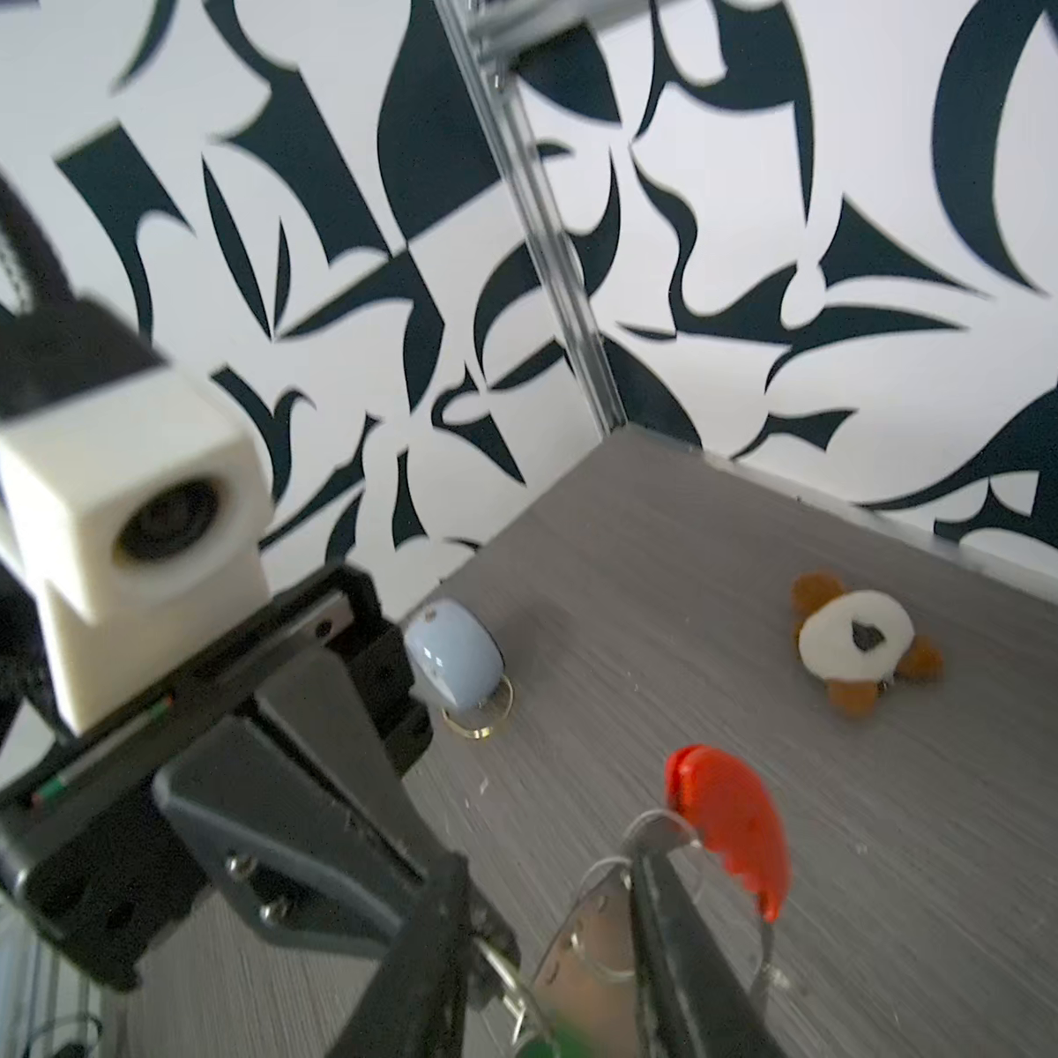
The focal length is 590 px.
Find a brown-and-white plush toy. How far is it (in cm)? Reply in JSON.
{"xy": [859, 644], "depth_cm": 40.2}
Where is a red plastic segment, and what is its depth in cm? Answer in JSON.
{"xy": [718, 791], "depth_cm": 16.9}
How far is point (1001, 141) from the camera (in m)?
0.32
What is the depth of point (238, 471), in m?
0.11
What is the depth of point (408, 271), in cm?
62.2
